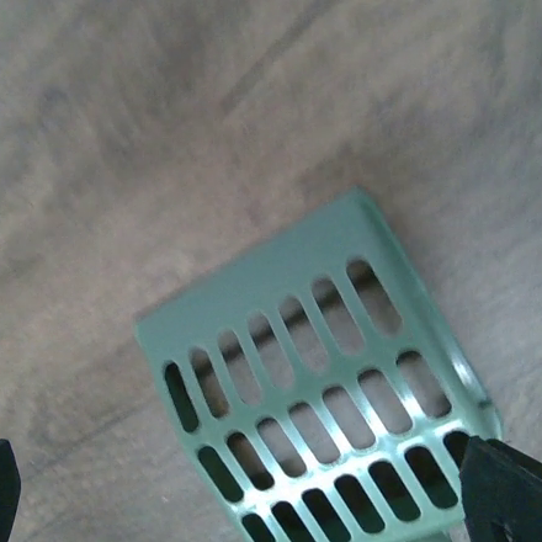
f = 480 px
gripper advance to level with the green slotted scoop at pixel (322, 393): 3.6 cm
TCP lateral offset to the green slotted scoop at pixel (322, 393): 2.3 cm to the right
